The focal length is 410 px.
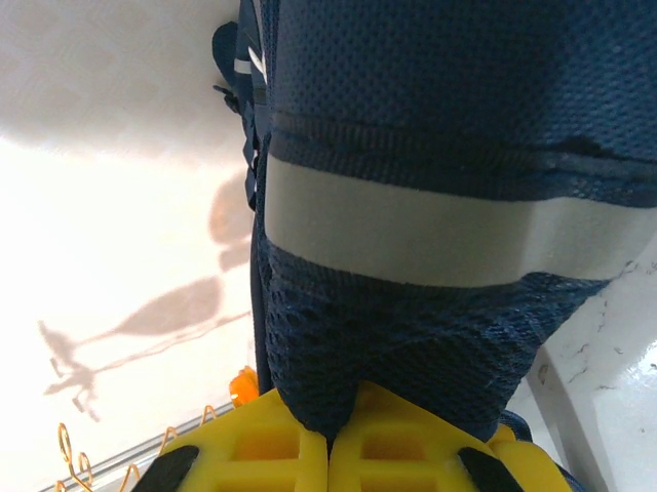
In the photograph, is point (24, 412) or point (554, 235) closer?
point (554, 235)

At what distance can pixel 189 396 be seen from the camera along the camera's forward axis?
80.5 cm

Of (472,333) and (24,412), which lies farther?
(24,412)

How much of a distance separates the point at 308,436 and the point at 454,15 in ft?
0.215

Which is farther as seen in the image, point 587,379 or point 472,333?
point 587,379

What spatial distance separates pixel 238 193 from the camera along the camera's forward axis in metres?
0.535

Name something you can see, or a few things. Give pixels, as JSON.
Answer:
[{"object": "grey band", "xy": [411, 231]}]

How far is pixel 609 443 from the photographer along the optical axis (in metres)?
0.212

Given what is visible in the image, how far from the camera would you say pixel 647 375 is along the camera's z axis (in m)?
0.187

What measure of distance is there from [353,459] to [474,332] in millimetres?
32

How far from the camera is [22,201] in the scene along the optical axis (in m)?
0.380

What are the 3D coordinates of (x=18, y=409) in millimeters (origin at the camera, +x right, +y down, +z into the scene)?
(-427, 221, 552)

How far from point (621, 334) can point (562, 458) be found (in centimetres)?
9.8

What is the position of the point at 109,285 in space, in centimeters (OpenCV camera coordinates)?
(-27.6, 4.6, 50.7)

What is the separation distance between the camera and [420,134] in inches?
2.06

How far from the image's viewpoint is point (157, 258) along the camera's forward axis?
0.526 m

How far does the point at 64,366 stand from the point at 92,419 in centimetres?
17.4

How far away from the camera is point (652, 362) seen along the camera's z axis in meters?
0.184
